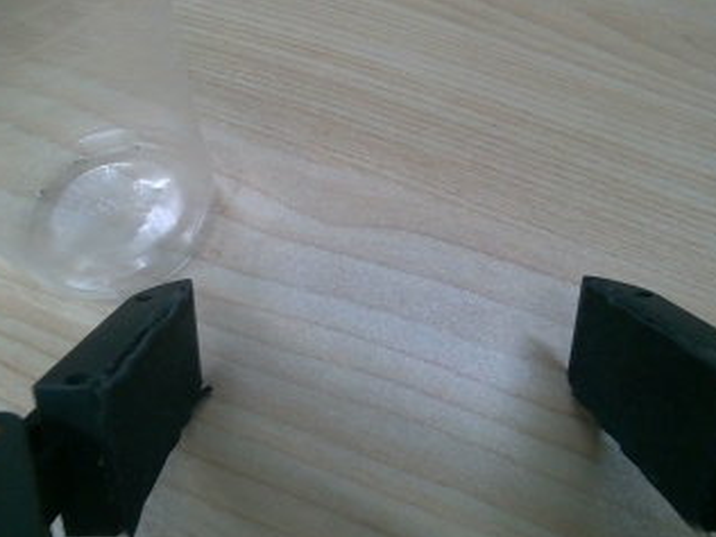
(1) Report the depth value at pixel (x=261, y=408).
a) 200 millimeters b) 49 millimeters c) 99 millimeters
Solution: c)
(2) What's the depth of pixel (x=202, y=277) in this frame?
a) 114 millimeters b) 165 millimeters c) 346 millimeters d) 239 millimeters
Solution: a)
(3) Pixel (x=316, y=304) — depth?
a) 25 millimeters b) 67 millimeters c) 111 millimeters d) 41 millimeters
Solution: c)
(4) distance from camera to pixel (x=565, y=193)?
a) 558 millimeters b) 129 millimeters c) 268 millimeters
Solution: b)
